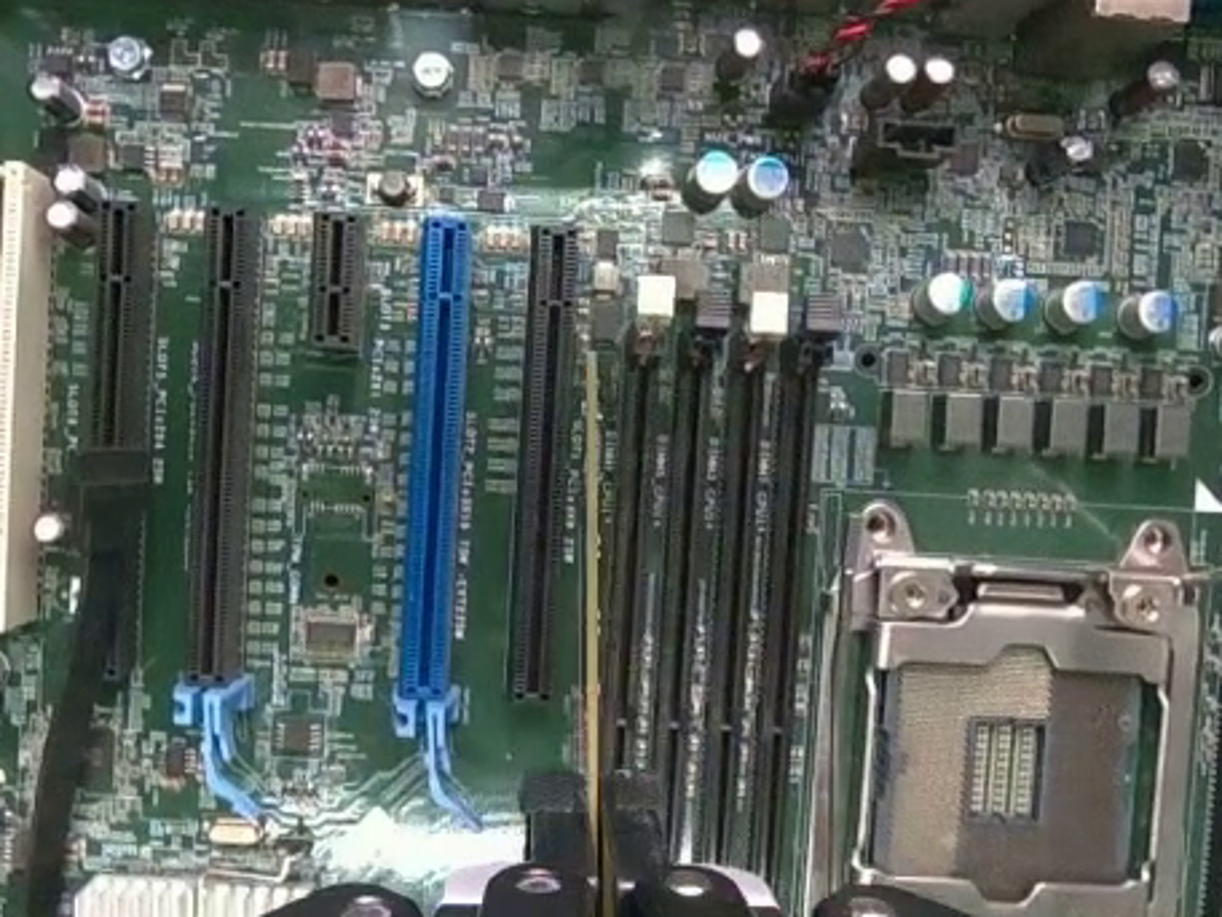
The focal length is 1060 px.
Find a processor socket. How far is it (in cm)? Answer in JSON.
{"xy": [1033, 685], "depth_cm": 20.7}
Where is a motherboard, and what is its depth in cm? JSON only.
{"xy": [491, 408], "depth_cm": 20.7}
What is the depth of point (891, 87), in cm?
19.6
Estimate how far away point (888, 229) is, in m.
0.207
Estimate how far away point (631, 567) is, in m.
0.206
